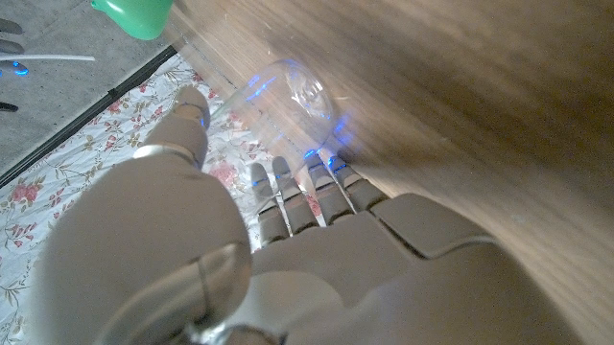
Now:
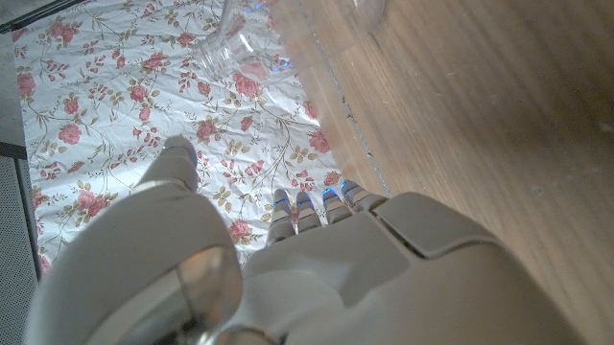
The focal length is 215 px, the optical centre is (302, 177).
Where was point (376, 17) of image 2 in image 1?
[335, 124]
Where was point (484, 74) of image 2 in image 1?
[497, 192]
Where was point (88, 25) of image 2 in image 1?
[52, 176]
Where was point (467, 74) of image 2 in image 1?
[471, 187]
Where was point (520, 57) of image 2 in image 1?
[547, 188]
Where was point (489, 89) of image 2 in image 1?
[511, 207]
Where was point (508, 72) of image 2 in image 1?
[534, 198]
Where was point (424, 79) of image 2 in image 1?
[413, 180]
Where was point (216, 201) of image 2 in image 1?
hidden
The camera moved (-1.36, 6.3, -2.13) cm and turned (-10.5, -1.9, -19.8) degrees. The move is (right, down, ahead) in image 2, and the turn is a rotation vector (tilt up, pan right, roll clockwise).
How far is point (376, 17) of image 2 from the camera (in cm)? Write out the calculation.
In image 1: (335, 124)
Lens distortion: small, but non-square pixels can throw off triangulation
Depth ≈ 16.6 cm
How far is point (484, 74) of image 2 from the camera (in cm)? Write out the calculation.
In image 1: (497, 192)
Lens distortion: small, but non-square pixels can throw off triangulation
Depth ≈ 10.5 cm
